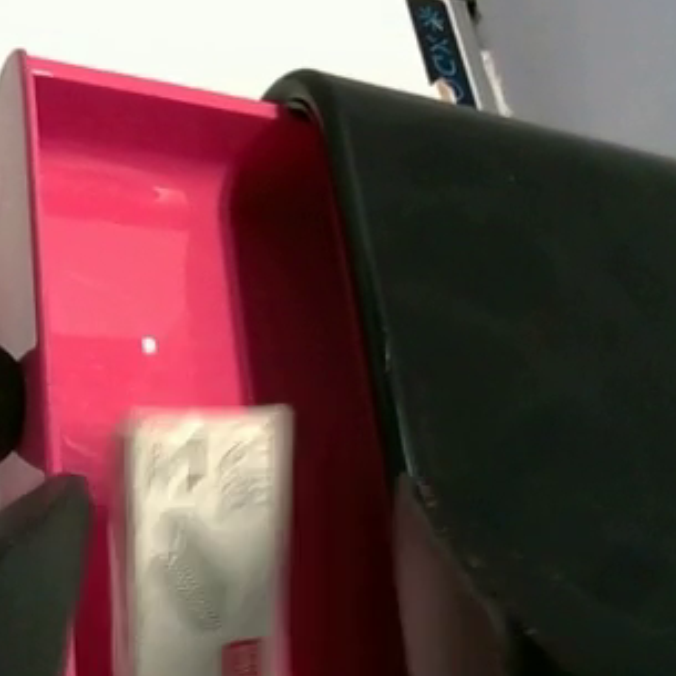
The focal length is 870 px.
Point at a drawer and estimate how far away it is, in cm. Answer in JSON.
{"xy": [98, 211], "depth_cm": 23.7}
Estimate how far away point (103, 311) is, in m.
0.23
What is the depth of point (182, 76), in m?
0.45
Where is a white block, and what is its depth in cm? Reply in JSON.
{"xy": [205, 561], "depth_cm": 16.5}
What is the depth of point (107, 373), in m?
0.22
